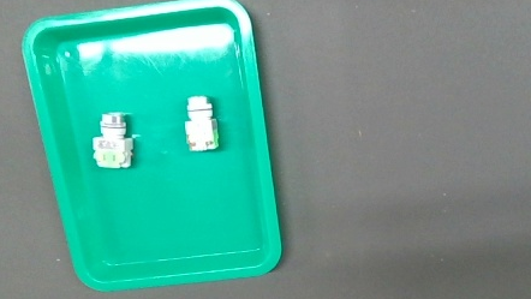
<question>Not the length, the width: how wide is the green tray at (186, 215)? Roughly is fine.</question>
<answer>262 mm</answer>
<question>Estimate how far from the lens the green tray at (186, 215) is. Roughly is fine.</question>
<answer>592 mm</answer>
